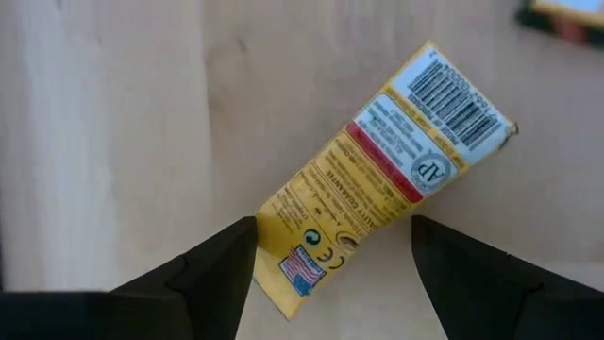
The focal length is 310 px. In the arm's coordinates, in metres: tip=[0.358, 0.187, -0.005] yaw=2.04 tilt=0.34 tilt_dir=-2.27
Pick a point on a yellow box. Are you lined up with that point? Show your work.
Yellow box: at (383, 170)
Spot straight below the gripper: (332, 226)
Error right in the picture ~ 0.015 m
Error up in the picture ~ 0.020 m
Picture right, in the arm's axes = (cos(yaw), sin(yaw)) = (cos(2.04), sin(2.04)) = (-0.452, 0.892)
Picture up, in the arm's axes = (-sin(yaw), cos(yaw)) = (-0.892, -0.452)
Move = error right * picture right + error up * picture up = 0.015 * (-0.452, 0.892) + 0.020 * (-0.892, -0.452) = (-0.025, 0.004) m
New position = tip + move = (0.358, 0.187) + (-0.025, 0.004) = (0.333, 0.191) m
Distance to move = sqrt((-0.025)**2 + 0.004**2) = 0.025 m
Lined up (within 0.02 m)? 0.025 >= 0.02, so no
